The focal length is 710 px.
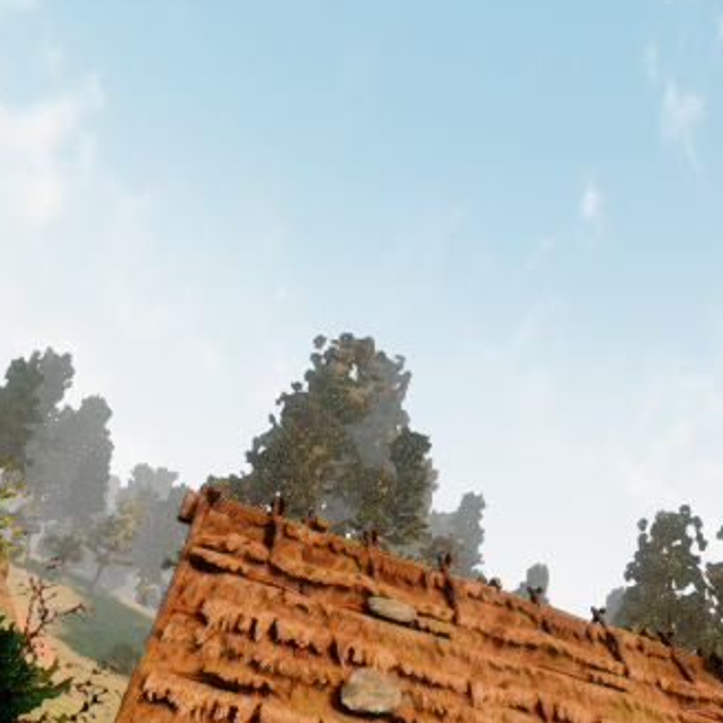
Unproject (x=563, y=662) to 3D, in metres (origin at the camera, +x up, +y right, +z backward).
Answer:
(-6.07, 4.02, -12.88)

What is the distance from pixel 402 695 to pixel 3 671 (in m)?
7.50

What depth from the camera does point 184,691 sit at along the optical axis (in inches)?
344

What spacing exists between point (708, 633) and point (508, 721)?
170 ft

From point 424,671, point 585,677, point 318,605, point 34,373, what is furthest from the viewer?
point 34,373

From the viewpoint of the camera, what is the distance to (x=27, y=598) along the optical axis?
78.9 meters

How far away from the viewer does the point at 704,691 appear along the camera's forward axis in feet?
44.6

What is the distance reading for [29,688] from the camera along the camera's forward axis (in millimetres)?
3846

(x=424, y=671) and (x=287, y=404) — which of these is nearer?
(x=424, y=671)

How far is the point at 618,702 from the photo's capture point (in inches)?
472

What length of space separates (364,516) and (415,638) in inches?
2201

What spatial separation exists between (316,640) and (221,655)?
1557 millimetres

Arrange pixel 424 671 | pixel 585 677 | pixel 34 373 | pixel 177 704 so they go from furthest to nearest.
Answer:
1. pixel 34 373
2. pixel 585 677
3. pixel 424 671
4. pixel 177 704

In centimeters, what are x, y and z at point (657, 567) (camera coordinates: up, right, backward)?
(-1873, 2660, -5823)

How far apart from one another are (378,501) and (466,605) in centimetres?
5532

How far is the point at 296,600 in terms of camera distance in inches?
449

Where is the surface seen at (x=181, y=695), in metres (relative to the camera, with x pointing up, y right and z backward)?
(-4.29, -2.26, -8.67)

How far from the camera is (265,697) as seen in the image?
925 cm

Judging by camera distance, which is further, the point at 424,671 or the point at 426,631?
the point at 426,631

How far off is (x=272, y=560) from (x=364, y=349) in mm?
68859

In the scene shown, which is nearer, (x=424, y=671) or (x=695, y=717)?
(x=424, y=671)

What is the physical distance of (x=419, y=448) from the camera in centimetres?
7173

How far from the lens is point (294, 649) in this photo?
415 inches
